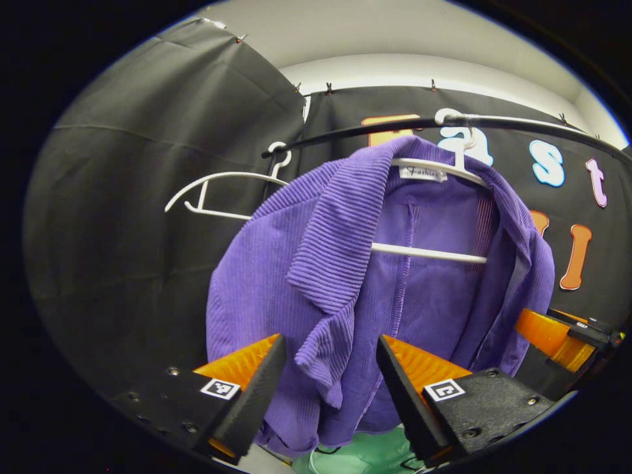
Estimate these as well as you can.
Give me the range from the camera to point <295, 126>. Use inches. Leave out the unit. 18.1
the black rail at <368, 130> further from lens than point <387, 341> Yes.
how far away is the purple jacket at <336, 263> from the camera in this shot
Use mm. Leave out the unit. 75
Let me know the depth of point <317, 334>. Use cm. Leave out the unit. 6.6
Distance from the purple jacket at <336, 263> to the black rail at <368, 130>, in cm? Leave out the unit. 11.9
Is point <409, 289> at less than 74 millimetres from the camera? No.
